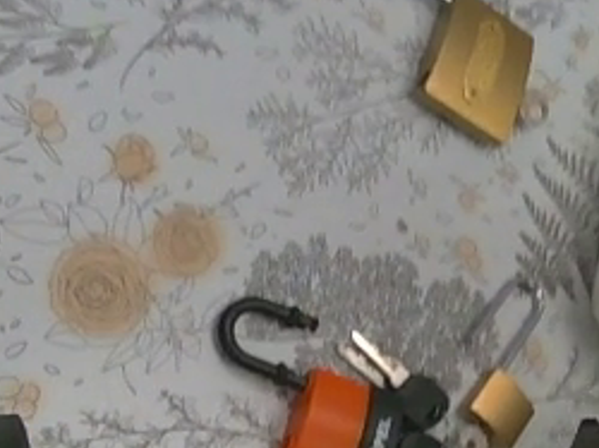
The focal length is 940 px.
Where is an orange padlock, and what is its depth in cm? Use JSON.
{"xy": [343, 437], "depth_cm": 37.5}
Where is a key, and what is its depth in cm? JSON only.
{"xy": [425, 401], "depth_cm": 40.7}
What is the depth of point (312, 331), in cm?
39.7
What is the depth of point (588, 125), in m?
0.498
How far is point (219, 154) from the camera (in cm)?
39.5
